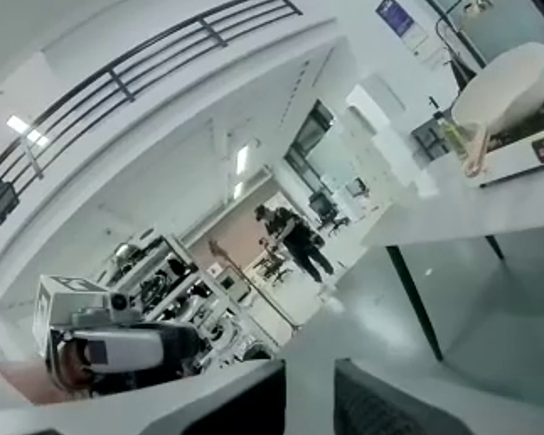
**Question:** Kindly provide the distance between the spot at pixel (246, 349) and the spot at pixel (349, 130). Measure in feet.
**Answer:** 9.9

**Question:** What is the distance between the camera and the spot at pixel (246, 349)? Measure in feet.
**Answer:** 7.5

**Question:** Can you tell how far the spot at pixel (391, 80) is from the camera? Measure in feet.
**Answer:** 8.5

**Question:** For this image, is the camera closer to the spot at pixel (349, 130) or not, when compared with the spot at pixel (477, 376)? (Y/N)
**Answer:** N

**Question:** Need to know the nearer one: the spot at pixel (426, 17) or the spot at pixel (413, 76).
**Answer:** spot at pixel (426, 17)

**Question:** What's the depth to the spot at pixel (240, 341)? Measure in feet.
**Answer:** 7.3

